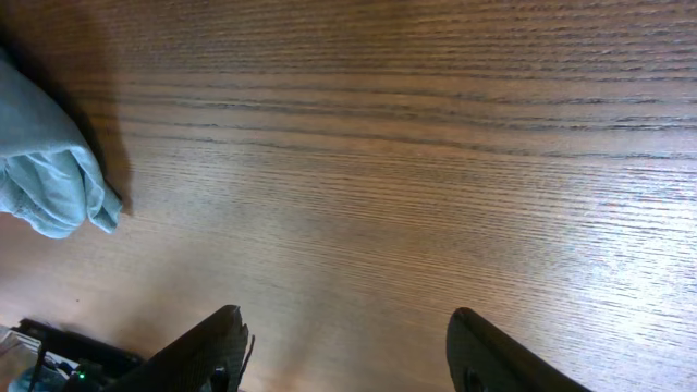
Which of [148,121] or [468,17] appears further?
[148,121]

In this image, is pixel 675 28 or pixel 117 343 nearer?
pixel 675 28

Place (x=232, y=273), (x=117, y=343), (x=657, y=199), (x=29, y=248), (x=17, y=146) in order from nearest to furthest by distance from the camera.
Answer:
(x=657, y=199) < (x=17, y=146) < (x=232, y=273) < (x=29, y=248) < (x=117, y=343)

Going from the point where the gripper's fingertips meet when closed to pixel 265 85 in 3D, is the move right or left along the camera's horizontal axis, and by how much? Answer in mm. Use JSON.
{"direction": "left", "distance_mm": 37}

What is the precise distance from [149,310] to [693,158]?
0.413 metres

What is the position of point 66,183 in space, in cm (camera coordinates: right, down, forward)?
(-17.5, -0.7, 22.0)

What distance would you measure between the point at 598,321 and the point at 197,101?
224mm

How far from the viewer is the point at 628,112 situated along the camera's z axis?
0.116 m

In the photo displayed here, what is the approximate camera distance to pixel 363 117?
0.499 ft

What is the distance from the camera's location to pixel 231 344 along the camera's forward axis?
87mm

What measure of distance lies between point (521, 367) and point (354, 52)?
11.9 cm

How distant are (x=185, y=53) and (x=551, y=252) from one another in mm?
191

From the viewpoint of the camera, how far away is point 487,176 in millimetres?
146

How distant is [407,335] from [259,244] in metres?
0.111

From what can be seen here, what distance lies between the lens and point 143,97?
195mm

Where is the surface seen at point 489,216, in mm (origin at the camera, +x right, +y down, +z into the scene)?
(63, 9, 155)

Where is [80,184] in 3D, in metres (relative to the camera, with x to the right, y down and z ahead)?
(-0.172, -0.007, 0.226)

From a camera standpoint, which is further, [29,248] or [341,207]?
[29,248]

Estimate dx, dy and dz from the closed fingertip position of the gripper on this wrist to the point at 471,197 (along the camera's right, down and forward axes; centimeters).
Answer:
(5.5, -3.4, 5.9)

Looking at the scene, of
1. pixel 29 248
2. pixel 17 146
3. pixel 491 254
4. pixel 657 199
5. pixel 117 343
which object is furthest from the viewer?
pixel 117 343

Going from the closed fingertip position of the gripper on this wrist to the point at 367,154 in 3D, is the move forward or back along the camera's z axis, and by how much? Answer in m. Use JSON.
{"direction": "forward", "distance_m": 0.066}

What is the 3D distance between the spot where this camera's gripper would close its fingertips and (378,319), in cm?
13.8

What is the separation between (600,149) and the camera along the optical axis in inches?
4.91

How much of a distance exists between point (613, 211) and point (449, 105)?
75mm

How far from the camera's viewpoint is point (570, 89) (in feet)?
0.389

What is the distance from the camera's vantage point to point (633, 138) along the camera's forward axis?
0.119 m

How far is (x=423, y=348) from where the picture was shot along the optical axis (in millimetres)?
224
